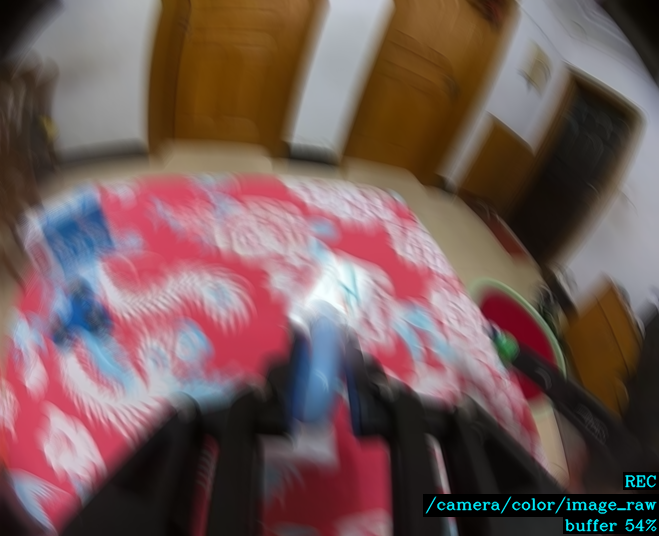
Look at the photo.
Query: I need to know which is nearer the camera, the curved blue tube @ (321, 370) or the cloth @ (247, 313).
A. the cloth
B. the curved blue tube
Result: B. the curved blue tube
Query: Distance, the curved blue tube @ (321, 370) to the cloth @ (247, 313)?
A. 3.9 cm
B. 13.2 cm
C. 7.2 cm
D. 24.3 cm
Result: B. 13.2 cm
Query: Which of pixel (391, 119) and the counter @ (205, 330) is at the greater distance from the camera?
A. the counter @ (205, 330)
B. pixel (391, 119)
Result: B. pixel (391, 119)
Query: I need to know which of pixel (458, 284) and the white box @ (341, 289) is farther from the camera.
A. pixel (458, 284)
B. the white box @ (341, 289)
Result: A. pixel (458, 284)
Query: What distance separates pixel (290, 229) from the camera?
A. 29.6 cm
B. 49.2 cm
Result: A. 29.6 cm
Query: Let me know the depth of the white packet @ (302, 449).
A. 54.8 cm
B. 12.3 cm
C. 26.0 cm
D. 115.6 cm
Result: B. 12.3 cm
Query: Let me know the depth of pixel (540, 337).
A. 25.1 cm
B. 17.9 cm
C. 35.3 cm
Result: C. 35.3 cm
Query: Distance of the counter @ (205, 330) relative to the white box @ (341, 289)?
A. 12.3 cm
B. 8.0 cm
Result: A. 12.3 cm
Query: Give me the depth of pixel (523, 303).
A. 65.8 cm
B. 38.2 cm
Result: B. 38.2 cm
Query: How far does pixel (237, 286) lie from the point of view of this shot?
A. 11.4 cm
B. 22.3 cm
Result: B. 22.3 cm
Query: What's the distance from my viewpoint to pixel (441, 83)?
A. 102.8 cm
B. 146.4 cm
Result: B. 146.4 cm
